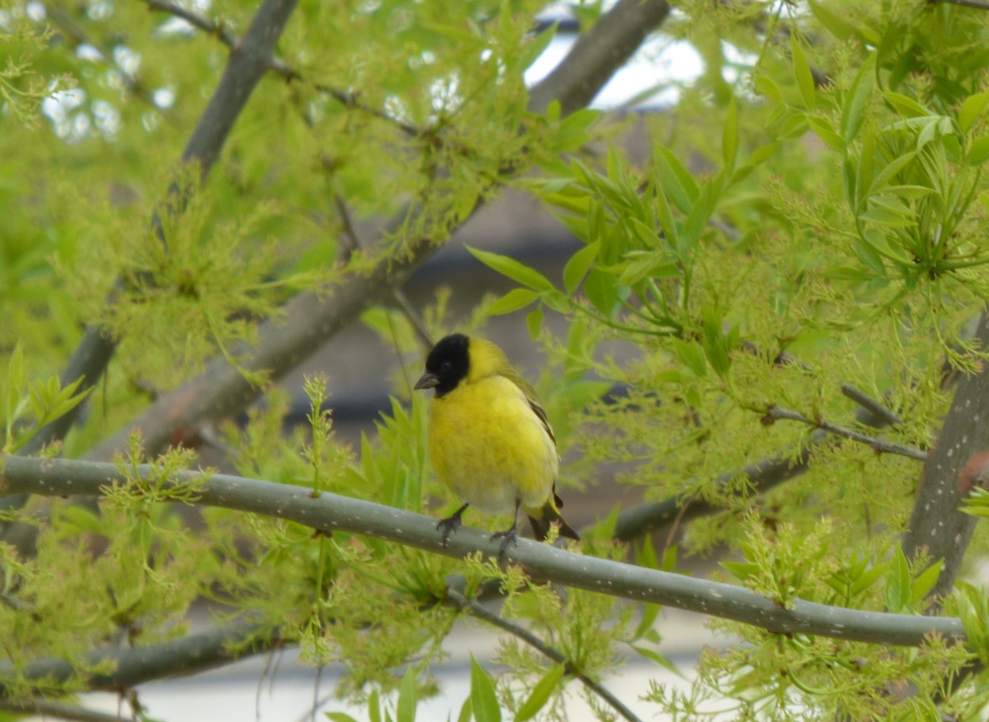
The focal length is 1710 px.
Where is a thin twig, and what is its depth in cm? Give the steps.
Pixel: (846, 435)
Endpoints: (767, 411), (926, 458)
Apparent size = √((926 − 767)² + (458 − 411)²) = 166 px
Real size ≈ 7.2 cm
Distance = focal length × real size ÷ apparent size = 1710 × 7.2 ÷ 166 = 74.2 cm
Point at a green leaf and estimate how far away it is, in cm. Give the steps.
Pixel: (513, 269)
Endpoints: (464, 246), (555, 289)
Apparent size = √((555 − 464)² + (289 − 246)²) = 101 px
Real size ≈ 4.6 cm
Distance = focal length × real size ÷ apparent size = 1710 × 4.6 ÷ 101 = 77.9 cm
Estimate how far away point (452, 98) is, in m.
0.929
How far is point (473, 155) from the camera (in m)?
0.920
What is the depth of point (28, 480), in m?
0.675
